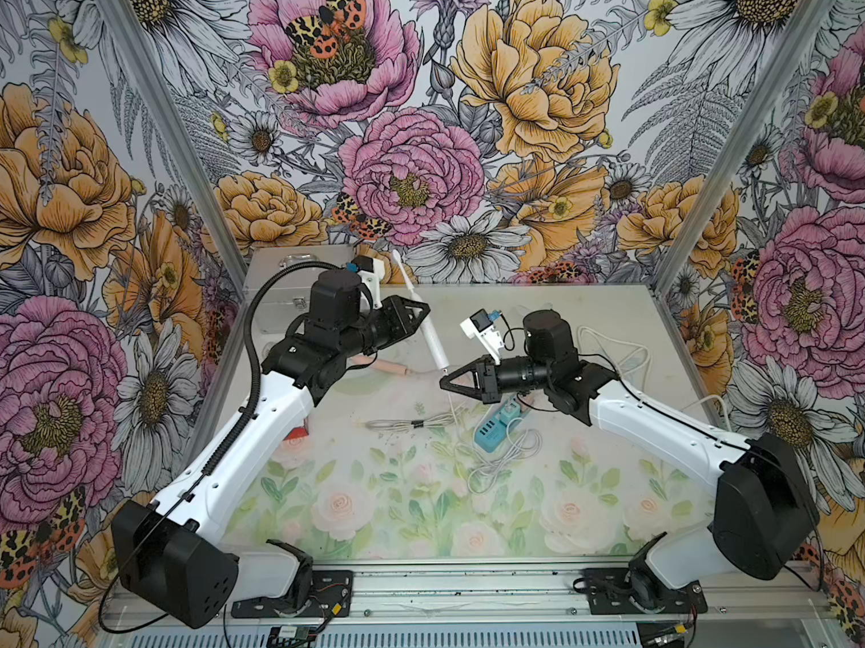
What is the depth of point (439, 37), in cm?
80.3
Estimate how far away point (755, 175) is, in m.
0.911
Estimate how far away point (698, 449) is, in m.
0.479
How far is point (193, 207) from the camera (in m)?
1.009
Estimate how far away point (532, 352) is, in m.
0.665
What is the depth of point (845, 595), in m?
0.718
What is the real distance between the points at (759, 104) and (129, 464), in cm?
139.4
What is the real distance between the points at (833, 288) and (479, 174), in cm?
70.0
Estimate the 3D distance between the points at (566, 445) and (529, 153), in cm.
65.1
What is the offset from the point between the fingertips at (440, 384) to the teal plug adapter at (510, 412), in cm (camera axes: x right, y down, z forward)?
14.5, 7.9, 15.8
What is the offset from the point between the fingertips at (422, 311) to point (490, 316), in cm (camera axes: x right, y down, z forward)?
11.2, 1.0, -3.8
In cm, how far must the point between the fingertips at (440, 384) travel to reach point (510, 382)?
12.3
